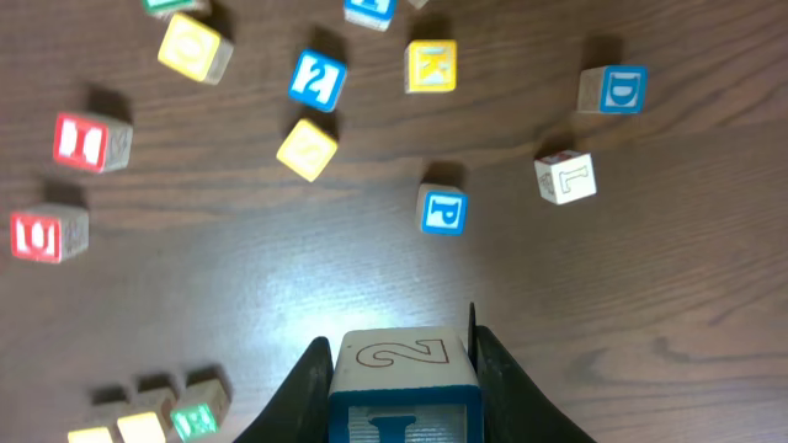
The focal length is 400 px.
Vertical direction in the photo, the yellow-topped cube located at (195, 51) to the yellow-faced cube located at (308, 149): down.
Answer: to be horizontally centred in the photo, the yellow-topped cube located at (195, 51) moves right.
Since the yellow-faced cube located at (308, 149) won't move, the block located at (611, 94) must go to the left in the image to meet it.
